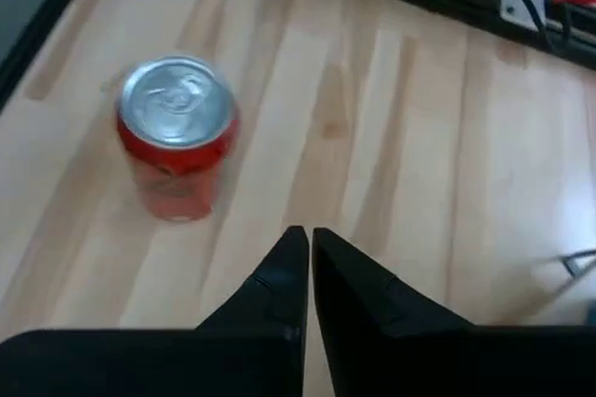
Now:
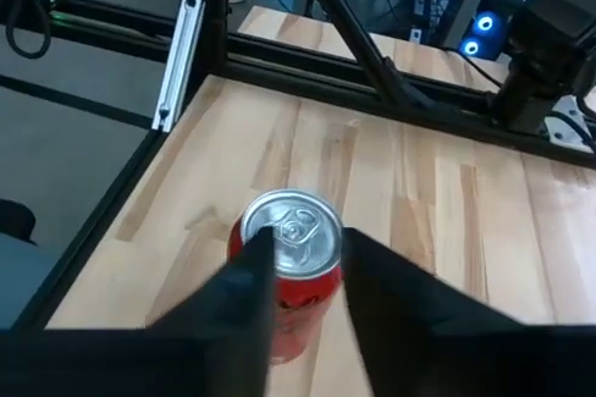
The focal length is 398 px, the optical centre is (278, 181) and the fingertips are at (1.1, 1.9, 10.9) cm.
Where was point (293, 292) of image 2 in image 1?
[175, 160]
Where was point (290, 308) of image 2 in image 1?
[174, 175]
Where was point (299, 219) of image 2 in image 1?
[185, 87]
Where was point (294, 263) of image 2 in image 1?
[176, 132]
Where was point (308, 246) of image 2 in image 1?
[192, 114]
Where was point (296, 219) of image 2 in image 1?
[181, 87]
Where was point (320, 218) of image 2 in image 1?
[209, 85]
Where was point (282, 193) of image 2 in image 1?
[170, 60]
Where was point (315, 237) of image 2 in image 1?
[200, 105]
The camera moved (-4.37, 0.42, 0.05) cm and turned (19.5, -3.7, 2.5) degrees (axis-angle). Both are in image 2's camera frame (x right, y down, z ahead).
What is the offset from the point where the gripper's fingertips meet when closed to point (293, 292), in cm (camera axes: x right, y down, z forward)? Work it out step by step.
Match in image 1: (175, 160)
Lens distortion: small
Without the rotation = (175, 160) rotated by (-19.5, 3.7, -2.5) degrees = (201, 302)
Disparity in x = 201 - 293 = -92 px
Pixels from centre = 201 - 278 = -77 px
Depth = (focal length × move right - pixels from centre × move ahead) / disparity = (398 × (-4.37) - (-77) × 0.05) / (-92) = (-1739.26 - (-3.85)) / (-92) = -1735.41 / (-92) = 18.9 cm
Right of the camera = (x - centre x) × depth / focal length = (293 - 278) × 18.9 / 398 = 0.7 cm
Down from the camera = (y - centre y) × depth / focal length = (292 - 181) × 18.9 / 398 = 5.3 cm
From the fingertips = (right, down, depth) - fingertips = (0.7, 5.3, 18.9) - (1.1, 1.9, 10.9) = (-0.4, 3.4, 8.0) cm
Would the fingertips close on that exact spot? no
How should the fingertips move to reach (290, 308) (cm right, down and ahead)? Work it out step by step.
Match in image 1: (174, 175)
Lens distortion: small
Without the rotation = (174, 175) rotated by (-19.5, 3.7, -2.5) degrees = (199, 319)
Disparity in x = 199 - 290 = -91 px
Pixels from centre = 199 - 278 = -79 px
Depth = (focal length × move right - pixels from centre × move ahead) / disparity = (398 × (-4.37) - (-79) × 0.05) / (-91) = (-1739.26 - (-3.95)) / (-91) = -1735.31 / (-91) = 19.1 cm
Right of the camera = (x - centre x) × depth / focal length = (290 - 278) × 19.1 / 398 = 0.6 cm
Down from the camera = (y - centre y) × depth / focal length = (308 - 181) × 19.1 / 398 = 6.1 cm
From the fingertips = (right, down, depth) - fingertips = (0.6, 6.1, 19.1) - (1.1, 1.9, 10.9) = (-0.5, 4.2, 8.2) cm
Would the fingertips close on that exact spot? no
